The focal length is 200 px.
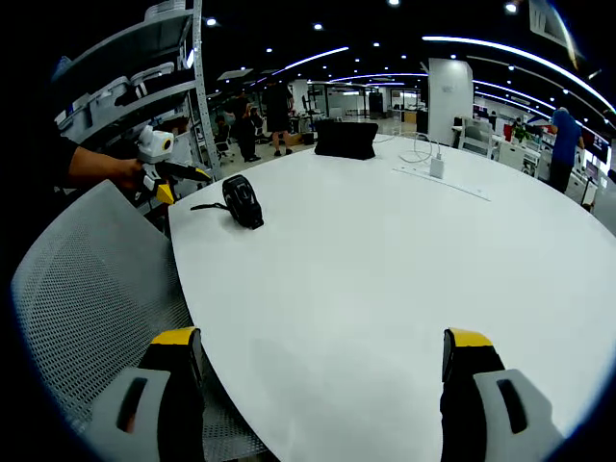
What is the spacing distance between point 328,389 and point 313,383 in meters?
0.015

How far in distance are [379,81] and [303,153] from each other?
6693mm

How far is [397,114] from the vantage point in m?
5.052

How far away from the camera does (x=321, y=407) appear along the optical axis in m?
0.124

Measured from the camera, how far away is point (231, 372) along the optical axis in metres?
0.153

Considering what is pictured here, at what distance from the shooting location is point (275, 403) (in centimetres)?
12.9

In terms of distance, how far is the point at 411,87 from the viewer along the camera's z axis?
458.2 cm

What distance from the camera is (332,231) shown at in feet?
1.062

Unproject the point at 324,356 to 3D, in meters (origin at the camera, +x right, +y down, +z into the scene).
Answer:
(0.009, 0.111, 0.165)

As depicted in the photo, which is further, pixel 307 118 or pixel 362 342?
pixel 307 118

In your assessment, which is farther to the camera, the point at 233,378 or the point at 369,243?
the point at 369,243

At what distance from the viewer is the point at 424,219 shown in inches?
12.72

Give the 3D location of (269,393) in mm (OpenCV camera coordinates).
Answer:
(-41, 137, 137)

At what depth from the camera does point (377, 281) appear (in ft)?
0.756

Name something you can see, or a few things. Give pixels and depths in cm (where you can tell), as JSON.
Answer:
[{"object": "grey mesh chair", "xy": [97, 308]}, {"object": "tape measure", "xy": [243, 201], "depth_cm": 34.0}]

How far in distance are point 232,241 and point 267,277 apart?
0.123 metres

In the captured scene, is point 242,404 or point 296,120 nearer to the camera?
point 242,404

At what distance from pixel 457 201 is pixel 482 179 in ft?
0.852
